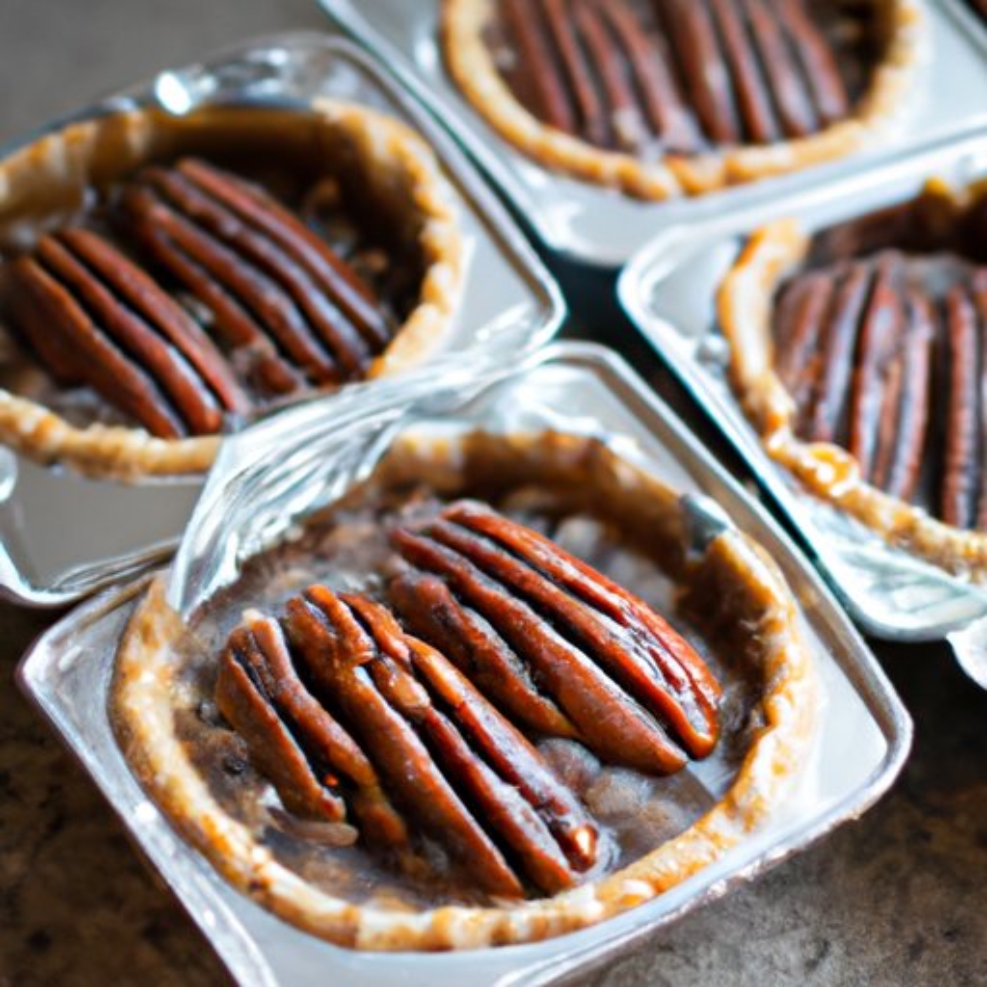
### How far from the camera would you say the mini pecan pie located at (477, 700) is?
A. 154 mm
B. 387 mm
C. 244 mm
C

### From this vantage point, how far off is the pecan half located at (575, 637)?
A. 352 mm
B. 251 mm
B

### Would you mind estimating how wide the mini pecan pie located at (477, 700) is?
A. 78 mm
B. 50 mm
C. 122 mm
A

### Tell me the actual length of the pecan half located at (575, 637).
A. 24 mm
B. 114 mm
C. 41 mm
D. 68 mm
C

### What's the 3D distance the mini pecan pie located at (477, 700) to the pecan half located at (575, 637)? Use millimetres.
14 mm

